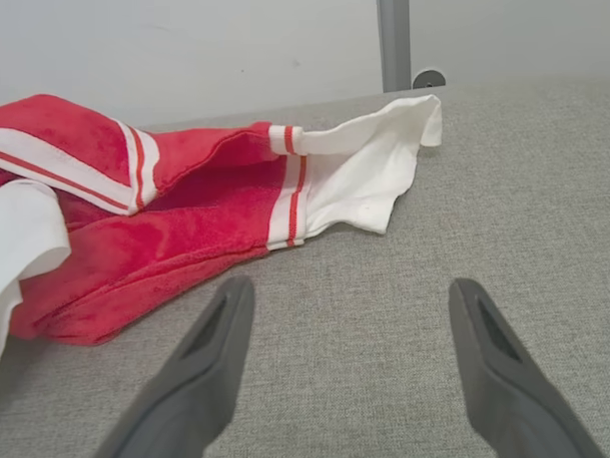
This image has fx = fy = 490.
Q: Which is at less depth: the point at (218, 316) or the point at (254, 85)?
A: the point at (218, 316)
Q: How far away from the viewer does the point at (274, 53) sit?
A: 0.560 m
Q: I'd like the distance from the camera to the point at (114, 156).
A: 0.272 m
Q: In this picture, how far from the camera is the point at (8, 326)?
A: 0.211 m
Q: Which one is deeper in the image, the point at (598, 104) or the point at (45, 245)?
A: the point at (598, 104)
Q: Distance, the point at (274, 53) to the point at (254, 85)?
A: 0.047 m
